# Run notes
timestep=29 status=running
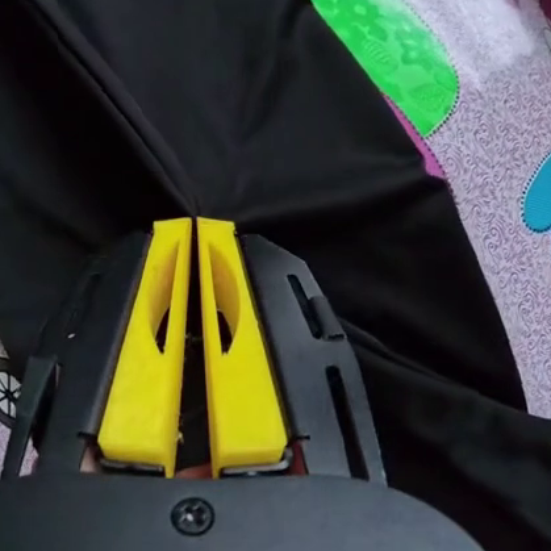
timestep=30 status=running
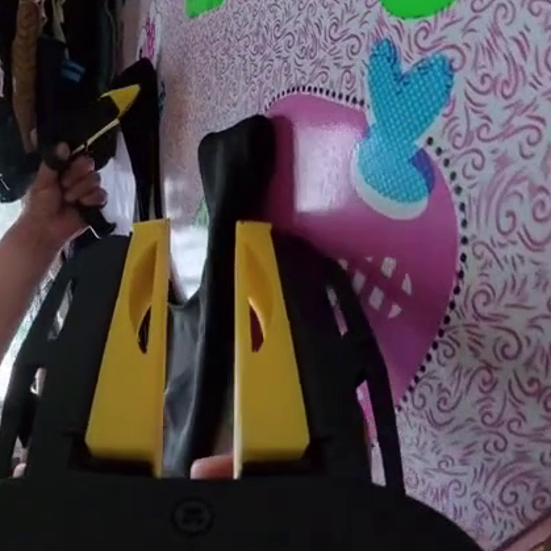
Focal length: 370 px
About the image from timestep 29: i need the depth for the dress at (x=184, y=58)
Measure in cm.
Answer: 20.2 centimeters
